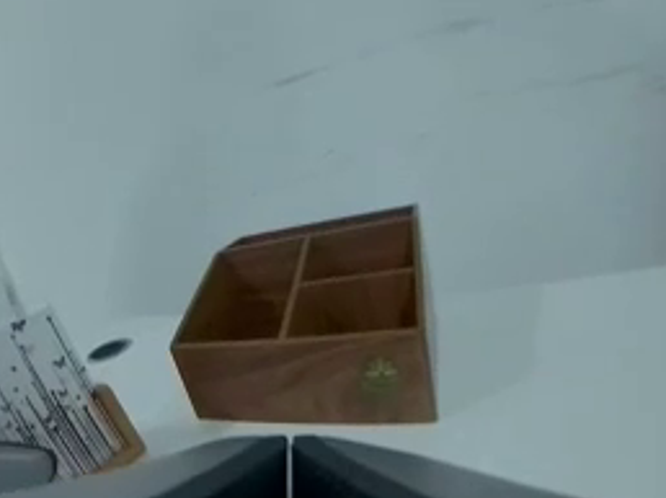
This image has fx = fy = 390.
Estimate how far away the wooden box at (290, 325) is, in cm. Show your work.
Actual span ≈ 19.3 cm
Edges: (174, 337), (426, 313)
Apparent span = √((426 − 174)² + (337 − 313)²) = 253 px
Depth = focal length × actual span ÷ apparent span = 390 × 19.3 ÷ 253 = 29.8 cm
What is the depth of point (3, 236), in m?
1.029
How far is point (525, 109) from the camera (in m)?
0.460
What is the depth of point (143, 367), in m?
0.425
